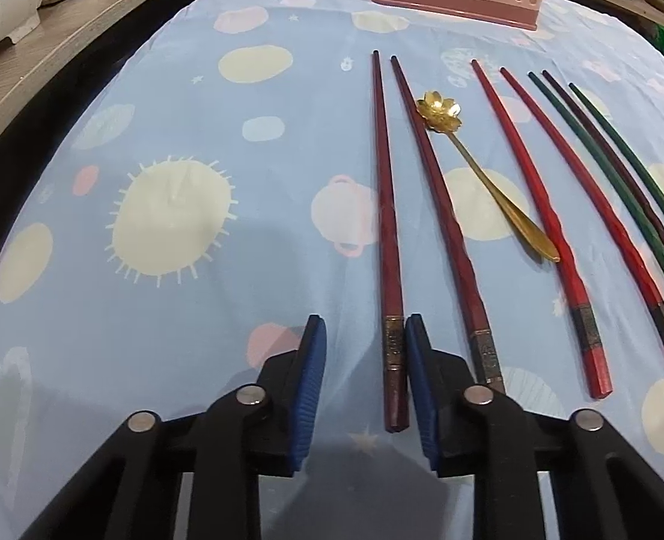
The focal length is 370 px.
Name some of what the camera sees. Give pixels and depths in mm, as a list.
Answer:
- maroon chopstick (386, 223): 152 mm

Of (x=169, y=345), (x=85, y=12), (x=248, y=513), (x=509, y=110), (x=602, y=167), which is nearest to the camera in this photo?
(x=248, y=513)

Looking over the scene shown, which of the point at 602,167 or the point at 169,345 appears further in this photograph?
the point at 602,167

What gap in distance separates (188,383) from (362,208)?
9.9cm

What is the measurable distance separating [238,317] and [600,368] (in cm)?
13.9

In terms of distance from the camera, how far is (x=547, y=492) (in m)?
0.093

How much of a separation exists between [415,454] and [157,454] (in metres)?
0.077

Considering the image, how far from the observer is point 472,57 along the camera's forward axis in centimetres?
23.1

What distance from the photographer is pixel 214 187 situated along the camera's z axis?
16.2cm

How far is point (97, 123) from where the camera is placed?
7.71 inches

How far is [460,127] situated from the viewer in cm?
18.6

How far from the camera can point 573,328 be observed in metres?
0.125

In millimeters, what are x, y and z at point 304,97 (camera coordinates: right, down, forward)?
(-18, -100, 199)

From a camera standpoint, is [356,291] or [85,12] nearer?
[356,291]

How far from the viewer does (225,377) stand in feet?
0.392

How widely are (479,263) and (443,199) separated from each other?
1.35 inches

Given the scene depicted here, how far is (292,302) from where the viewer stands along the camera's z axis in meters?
0.134

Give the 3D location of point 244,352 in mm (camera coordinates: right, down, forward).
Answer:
(-31, 29, 124)
